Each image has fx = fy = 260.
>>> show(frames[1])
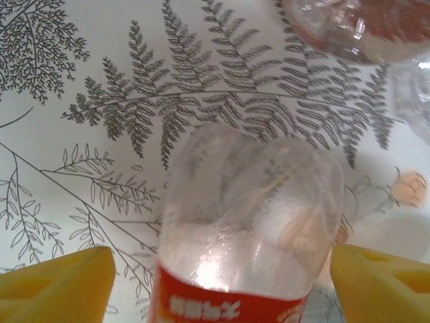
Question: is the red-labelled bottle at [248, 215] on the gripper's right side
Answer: Yes.

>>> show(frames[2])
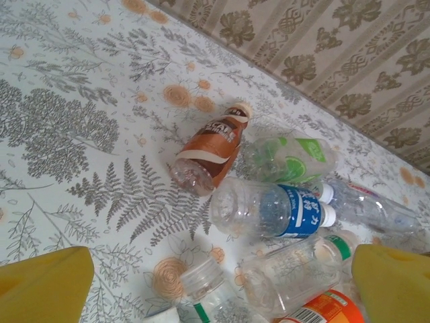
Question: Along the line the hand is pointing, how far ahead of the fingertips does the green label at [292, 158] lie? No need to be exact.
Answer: 23 cm.

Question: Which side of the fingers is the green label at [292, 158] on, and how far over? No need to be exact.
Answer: Right 9 cm.

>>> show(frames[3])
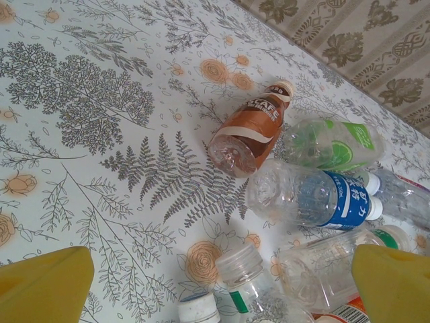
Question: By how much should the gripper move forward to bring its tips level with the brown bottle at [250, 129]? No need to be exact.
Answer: 17 cm.

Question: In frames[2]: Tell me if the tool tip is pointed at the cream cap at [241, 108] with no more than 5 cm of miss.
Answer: Yes.

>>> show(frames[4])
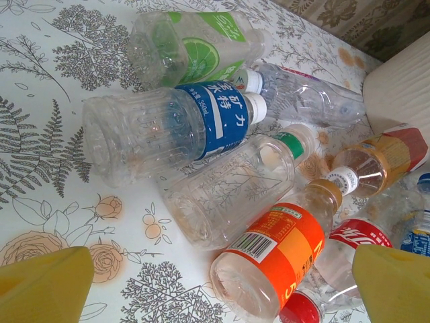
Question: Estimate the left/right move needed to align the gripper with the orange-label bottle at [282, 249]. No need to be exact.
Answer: Right 5 cm.

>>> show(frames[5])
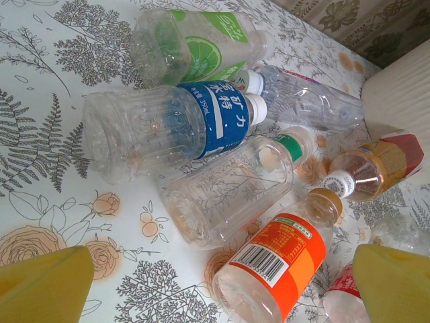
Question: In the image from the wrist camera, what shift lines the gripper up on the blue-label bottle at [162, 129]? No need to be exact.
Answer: Left 4 cm and up 1 cm.

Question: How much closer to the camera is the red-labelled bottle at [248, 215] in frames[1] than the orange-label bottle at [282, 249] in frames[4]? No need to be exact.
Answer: 7 cm.

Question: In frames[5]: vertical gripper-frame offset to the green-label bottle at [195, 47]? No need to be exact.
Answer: Up 6 cm.

